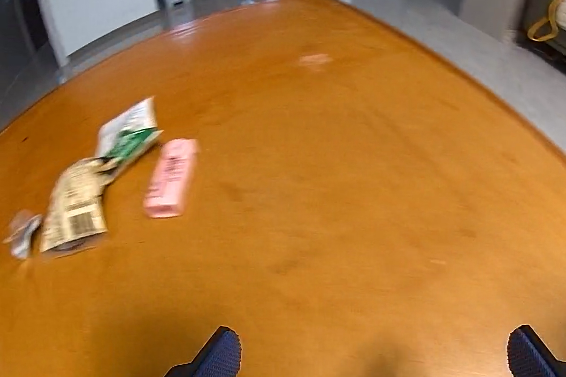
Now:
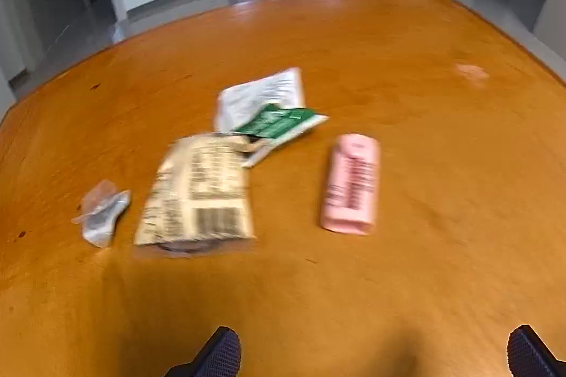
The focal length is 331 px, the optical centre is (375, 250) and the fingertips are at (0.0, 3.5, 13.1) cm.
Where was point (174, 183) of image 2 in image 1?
[58, 202]
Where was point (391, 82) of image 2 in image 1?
[231, 88]
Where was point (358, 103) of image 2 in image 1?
[198, 113]
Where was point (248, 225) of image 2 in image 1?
[101, 222]
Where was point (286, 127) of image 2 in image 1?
[134, 146]
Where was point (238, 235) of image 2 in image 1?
[96, 231]
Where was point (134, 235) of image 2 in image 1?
[40, 244]
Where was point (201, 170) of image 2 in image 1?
[71, 189]
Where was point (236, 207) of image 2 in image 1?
[91, 211]
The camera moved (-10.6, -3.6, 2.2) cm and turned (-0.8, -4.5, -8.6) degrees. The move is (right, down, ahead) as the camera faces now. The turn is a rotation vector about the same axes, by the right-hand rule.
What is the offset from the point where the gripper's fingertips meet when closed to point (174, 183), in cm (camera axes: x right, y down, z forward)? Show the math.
Same point in image 1: (58, 202)
Lens distortion: too large to triangulate
Depth by eye: about 15.4 cm
Right of the camera: about -11.0 cm
Down from the camera: about -3.6 cm
From the fingertips = (right, down, depth) - fingertips = (-11.0, -3.6, 15.4) - (0.0, 3.5, 13.1) = (-11.0, -7.1, 2.3) cm
If I closed now, would that point be between the fingertips? no
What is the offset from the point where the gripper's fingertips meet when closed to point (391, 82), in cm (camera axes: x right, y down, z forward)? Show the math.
Same point in image 1: (231, 88)
Lens distortion: too large to triangulate
Depth by eye: about 25.5 cm
Right of the camera: about 1.3 cm
Down from the camera: about -14.2 cm
From the fingertips = (right, down, depth) - fingertips = (1.3, -14.2, 25.5) - (0.0, 3.5, 13.1) = (1.3, -17.7, 12.4) cm
If I closed now, would that point be between the fingertips? no
